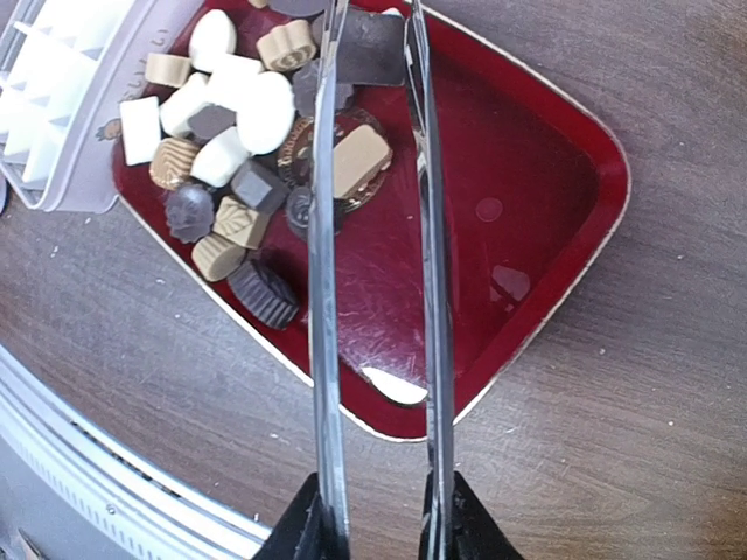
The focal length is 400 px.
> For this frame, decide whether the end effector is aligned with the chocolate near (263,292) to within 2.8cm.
No
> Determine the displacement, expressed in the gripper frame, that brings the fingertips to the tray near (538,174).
It's 6.9cm right, 6.4cm up and 10.6cm forward.
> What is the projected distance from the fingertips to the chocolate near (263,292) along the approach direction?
Looks like 9.1cm.
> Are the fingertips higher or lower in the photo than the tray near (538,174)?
The fingertips are lower in the photo.
